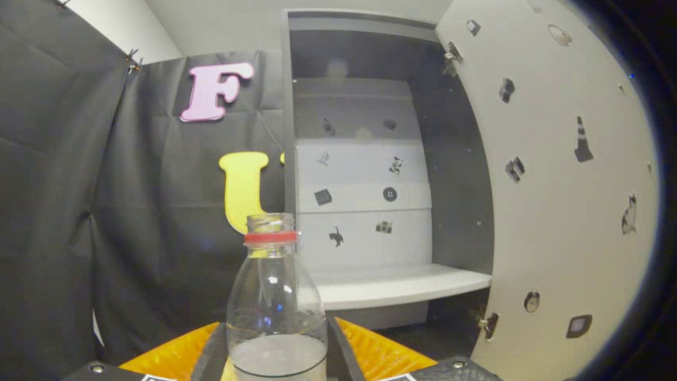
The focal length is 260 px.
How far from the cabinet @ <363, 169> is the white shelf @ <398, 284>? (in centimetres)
32.7 centimetres
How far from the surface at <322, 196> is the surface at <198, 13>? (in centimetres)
209.5 centimetres
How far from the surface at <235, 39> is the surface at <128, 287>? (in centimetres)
232.3 centimetres
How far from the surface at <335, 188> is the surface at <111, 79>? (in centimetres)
100.0 centimetres
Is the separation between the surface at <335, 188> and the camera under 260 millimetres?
No
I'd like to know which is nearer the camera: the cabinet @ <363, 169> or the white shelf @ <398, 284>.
The white shelf
